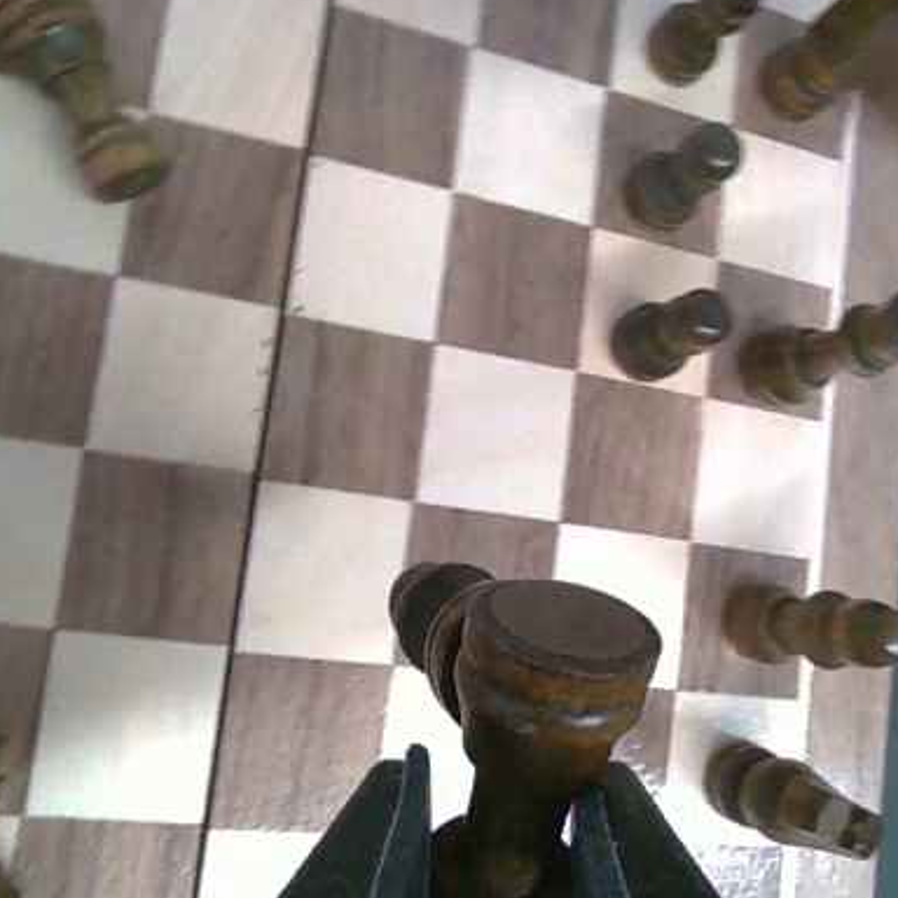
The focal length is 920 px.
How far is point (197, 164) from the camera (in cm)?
16.4
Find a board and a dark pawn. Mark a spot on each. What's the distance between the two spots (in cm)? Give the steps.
Board: at (125, 468), depth ≈ 15.7 cm
Dark pawn: at (653, 335), depth ≈ 17.6 cm
Gap in the image plane ≈ 9.7 cm
Depth gap = 17.6 - 15.7 = 1.9 cm
Total distance = √(gap in the image plane² + depth gap²) = √(9.7² + 1.9²) = 9.9 cm
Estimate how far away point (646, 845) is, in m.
0.071
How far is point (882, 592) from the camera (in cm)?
20.6
